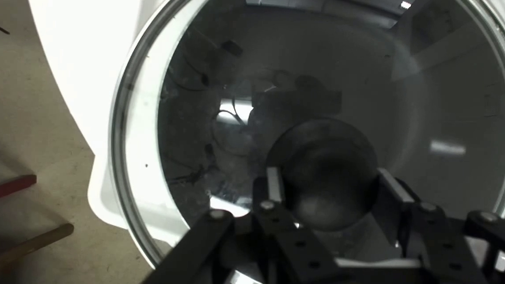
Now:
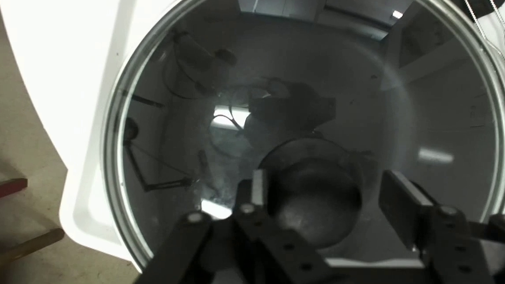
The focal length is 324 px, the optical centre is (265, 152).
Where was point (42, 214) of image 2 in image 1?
[52, 210]
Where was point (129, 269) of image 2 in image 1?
[138, 262]
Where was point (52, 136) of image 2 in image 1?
[78, 121]
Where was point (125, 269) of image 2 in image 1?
[134, 262]
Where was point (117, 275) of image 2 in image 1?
[126, 268]
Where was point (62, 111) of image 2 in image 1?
[88, 96]
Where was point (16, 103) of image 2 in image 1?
[23, 100]
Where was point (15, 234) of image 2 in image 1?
[25, 230]
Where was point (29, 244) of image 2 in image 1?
[40, 238]
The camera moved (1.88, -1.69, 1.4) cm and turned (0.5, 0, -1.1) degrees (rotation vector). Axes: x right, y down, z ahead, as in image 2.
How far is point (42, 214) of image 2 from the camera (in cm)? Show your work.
In image 1: (52, 210)
Lens distortion: small
Without the rotation = (52, 210) rotated by (-0.5, 0, 1.1) degrees = (51, 209)
Parallax in x = 51 - 42 = 9 px, too small to triangulate
Depth by eye: about 115.7 cm
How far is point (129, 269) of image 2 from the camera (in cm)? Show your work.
In image 1: (138, 262)
Lens distortion: small
Without the rotation = (138, 262) rotated by (-0.5, 0, 1.1) degrees = (136, 263)
Parallax in x = 136 - 129 = 7 px, too small to triangulate
Depth by eye: about 118.4 cm
